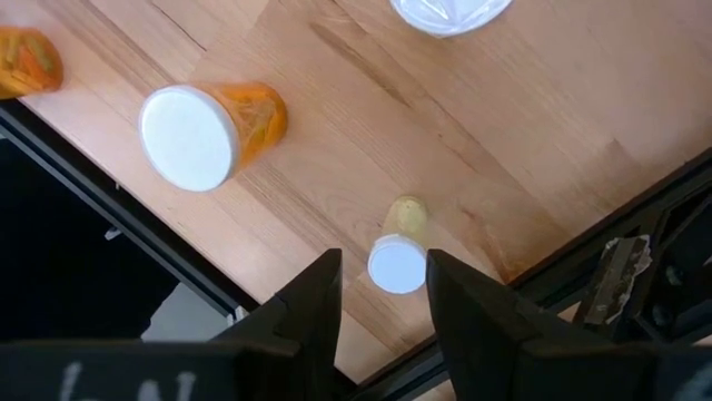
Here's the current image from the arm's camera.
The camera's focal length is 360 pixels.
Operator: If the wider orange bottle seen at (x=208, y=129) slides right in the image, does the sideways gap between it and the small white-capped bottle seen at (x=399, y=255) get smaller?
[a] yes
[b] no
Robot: [a] yes
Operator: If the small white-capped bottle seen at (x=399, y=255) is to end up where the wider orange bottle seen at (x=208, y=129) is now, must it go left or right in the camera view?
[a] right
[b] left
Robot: [b] left
